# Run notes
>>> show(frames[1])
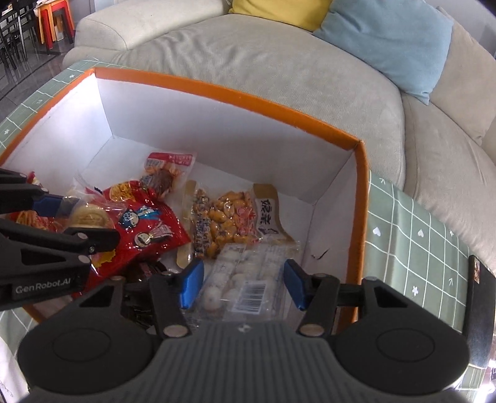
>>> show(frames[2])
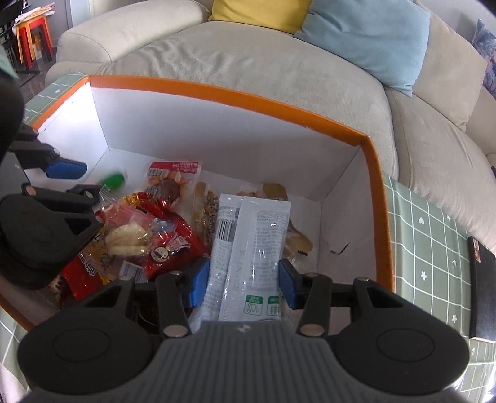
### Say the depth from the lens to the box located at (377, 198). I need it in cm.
About 15 centimetres

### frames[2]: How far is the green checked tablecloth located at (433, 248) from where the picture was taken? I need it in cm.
About 28 centimetres

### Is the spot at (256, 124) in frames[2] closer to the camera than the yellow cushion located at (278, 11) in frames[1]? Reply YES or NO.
YES

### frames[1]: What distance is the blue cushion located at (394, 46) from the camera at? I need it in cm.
About 47 centimetres

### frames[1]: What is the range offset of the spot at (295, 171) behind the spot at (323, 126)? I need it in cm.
About 6 centimetres

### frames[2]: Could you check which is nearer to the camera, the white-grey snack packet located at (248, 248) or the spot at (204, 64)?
The white-grey snack packet located at (248, 248)

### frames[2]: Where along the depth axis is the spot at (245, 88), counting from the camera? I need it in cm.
About 40 centimetres

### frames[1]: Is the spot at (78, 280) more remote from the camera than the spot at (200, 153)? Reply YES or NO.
NO

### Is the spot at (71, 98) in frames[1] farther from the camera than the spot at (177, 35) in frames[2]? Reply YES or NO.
NO

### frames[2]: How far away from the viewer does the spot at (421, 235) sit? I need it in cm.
About 28 centimetres

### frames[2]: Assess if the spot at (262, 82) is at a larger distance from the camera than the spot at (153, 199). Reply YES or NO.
YES

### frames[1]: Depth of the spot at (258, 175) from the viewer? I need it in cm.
About 26 centimetres

